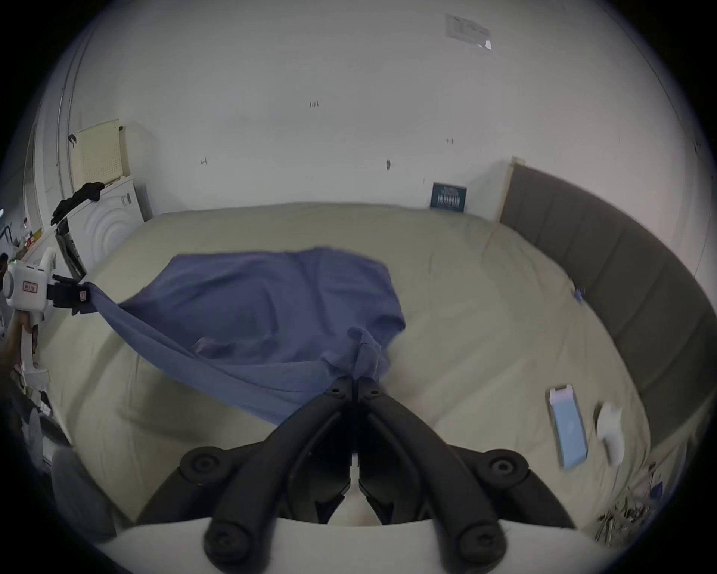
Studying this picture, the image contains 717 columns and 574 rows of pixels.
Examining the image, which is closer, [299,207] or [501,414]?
[501,414]

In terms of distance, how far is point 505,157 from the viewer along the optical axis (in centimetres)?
73.6

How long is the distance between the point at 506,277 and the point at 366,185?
71.5 centimetres

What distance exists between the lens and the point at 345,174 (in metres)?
0.875

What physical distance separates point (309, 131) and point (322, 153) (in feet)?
0.410

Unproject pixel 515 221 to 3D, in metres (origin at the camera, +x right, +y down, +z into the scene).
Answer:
(0.664, -0.281, 0.711)

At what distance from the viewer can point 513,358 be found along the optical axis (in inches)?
11.09

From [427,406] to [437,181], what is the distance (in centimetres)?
94.2

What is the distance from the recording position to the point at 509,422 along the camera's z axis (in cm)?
20.5

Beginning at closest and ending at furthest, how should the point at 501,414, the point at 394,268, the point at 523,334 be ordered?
the point at 501,414
the point at 523,334
the point at 394,268

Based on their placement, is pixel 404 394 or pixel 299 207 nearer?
pixel 404 394

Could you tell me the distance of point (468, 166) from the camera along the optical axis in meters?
0.798

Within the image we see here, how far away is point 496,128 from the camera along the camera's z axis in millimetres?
656

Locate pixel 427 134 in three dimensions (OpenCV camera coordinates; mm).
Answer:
(300, -665, 735)

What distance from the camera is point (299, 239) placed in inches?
22.76

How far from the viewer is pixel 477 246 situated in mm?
579

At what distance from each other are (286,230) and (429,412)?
2.012 ft

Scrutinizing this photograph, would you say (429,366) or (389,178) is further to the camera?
(389,178)

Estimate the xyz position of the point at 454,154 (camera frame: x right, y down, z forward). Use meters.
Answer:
(0.435, -0.600, 0.777)

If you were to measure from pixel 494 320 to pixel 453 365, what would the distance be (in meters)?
0.141

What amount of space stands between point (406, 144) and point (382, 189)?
0.241 meters

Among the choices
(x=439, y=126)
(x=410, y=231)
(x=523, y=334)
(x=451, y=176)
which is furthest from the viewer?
(x=451, y=176)

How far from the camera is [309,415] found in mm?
71
